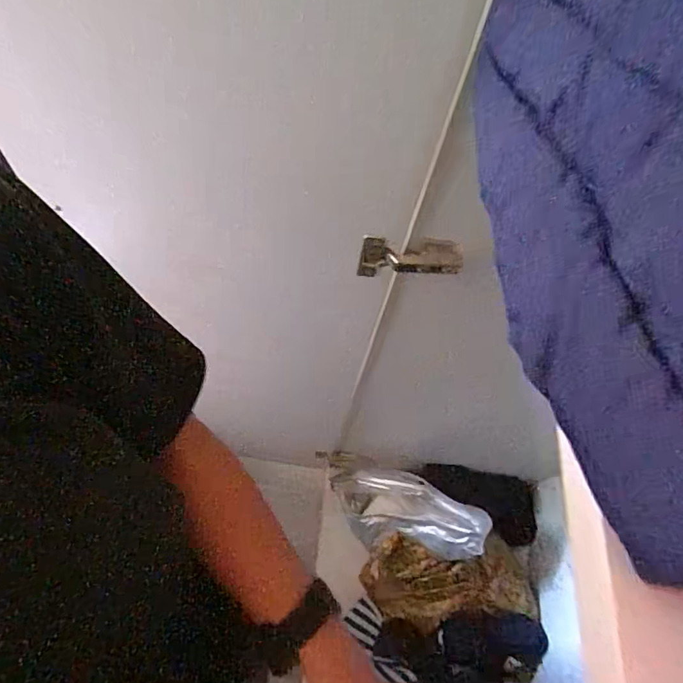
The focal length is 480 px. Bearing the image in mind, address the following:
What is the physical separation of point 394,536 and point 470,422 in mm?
298

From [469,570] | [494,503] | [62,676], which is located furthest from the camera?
[494,503]

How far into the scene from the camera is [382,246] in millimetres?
471

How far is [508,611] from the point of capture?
1.02 metres

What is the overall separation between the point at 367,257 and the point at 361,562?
0.81 metres

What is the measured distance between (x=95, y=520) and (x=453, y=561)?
2.875ft

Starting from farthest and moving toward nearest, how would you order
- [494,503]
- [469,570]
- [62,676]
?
[494,503] > [469,570] > [62,676]

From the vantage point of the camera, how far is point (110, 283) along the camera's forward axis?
0.916 feet

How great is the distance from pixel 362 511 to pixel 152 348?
3.010 feet

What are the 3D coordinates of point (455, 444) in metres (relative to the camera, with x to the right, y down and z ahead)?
(0.246, 0.223, 1.068)

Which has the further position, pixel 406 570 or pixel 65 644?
pixel 406 570

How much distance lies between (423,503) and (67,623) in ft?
2.81

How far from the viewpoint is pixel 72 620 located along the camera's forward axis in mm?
302

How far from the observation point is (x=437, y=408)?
3.376 ft

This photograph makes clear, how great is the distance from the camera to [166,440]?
337mm

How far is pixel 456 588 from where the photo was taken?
1.00 m

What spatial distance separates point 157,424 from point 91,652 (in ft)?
0.50

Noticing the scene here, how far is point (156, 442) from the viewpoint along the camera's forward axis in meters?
0.33

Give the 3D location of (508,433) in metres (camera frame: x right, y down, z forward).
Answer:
(0.344, 0.190, 1.022)

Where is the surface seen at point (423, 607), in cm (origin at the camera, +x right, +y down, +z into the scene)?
(16.6, 54.2, 98.8)

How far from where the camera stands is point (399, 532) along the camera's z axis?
104.2cm

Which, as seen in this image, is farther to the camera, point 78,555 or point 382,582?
point 382,582

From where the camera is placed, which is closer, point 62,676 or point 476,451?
point 62,676
